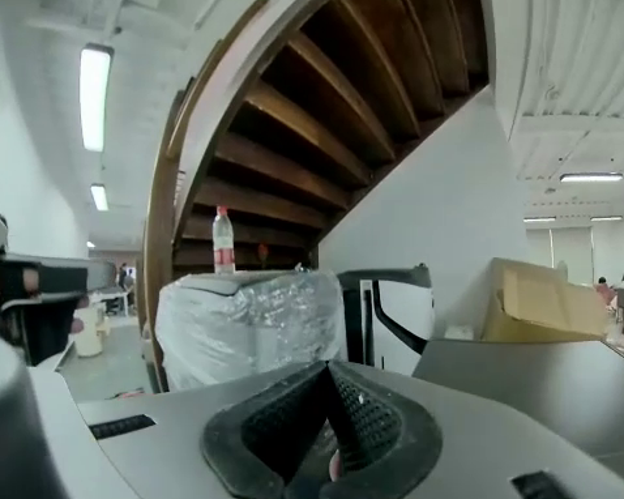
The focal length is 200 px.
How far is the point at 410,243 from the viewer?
136.1 cm

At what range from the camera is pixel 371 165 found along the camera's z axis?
1.49 meters

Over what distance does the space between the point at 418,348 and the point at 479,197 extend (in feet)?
3.50

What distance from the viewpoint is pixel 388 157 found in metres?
1.35

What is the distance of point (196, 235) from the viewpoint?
1123mm

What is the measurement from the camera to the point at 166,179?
1022 mm

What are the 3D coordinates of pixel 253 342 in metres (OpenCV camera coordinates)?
(-0.132, 0.206, 0.403)

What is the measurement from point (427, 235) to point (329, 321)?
1.10 meters

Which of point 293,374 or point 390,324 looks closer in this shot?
point 293,374

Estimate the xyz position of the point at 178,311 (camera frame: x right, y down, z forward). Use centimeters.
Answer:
(-38.9, 17.2, 49.6)

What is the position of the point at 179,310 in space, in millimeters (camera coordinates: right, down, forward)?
(-381, 167, 493)

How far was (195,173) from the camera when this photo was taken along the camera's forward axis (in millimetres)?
823

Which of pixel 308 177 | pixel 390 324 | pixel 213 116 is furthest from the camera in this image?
pixel 308 177

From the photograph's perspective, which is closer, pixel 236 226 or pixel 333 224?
pixel 236 226

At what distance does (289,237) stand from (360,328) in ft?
3.26

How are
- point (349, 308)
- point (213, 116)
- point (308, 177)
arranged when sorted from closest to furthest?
point (213, 116) → point (349, 308) → point (308, 177)

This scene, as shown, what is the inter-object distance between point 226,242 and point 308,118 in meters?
0.78

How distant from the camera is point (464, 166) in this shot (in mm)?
1120

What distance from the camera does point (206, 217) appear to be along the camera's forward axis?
1.17 meters

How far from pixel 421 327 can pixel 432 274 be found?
52.1 centimetres

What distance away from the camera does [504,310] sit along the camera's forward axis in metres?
0.57

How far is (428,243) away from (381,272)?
0.54 metres

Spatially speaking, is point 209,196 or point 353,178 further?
point 353,178
